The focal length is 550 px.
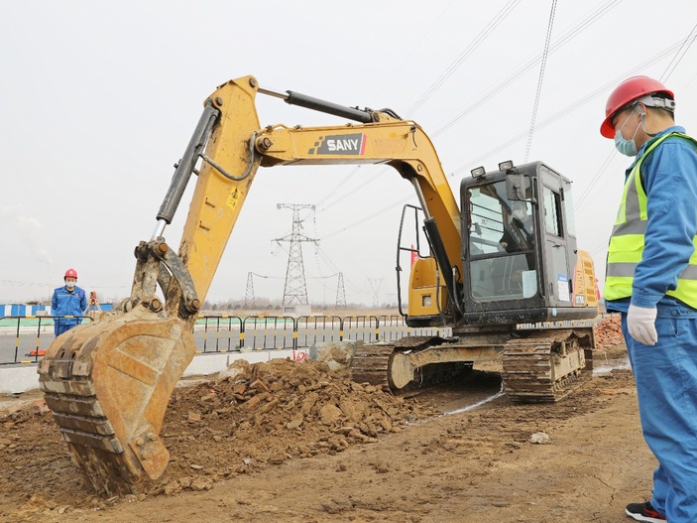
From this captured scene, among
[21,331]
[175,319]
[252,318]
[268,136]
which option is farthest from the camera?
[21,331]

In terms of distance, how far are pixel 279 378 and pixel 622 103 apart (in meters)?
5.20

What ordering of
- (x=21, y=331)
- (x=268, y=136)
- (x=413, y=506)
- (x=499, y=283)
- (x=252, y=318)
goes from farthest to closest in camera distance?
(x=21, y=331) → (x=252, y=318) → (x=499, y=283) → (x=268, y=136) → (x=413, y=506)

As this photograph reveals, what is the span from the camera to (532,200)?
7270 mm

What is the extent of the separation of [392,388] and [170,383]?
416cm

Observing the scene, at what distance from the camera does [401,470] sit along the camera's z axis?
4.42 metres

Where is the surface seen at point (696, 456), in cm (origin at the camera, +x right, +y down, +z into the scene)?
(156, 87, 242)

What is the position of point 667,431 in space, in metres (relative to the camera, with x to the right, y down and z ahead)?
(1.48, 0.79, 2.52)

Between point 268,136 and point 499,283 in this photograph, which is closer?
point 268,136

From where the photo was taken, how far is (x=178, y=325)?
14.2 ft

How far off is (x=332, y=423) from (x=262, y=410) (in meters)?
0.77

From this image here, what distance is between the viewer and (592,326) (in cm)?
933

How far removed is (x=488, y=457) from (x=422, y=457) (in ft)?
1.84

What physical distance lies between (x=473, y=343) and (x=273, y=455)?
3994 millimetres

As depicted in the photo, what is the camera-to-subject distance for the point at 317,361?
30.8ft

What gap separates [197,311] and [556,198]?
559cm

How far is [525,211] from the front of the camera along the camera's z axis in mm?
7455

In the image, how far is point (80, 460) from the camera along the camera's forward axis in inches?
157

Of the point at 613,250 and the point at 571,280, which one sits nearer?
the point at 613,250

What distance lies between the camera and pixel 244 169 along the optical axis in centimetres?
538

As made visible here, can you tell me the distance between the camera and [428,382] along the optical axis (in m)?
8.75

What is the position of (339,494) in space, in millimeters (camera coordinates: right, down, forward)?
(-62, 1634, 3852)
